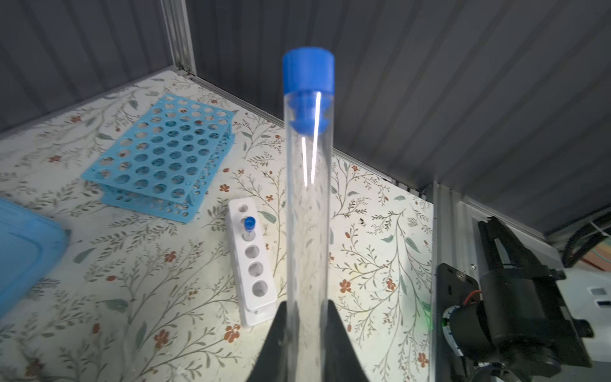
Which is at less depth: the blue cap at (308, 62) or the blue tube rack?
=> the blue cap
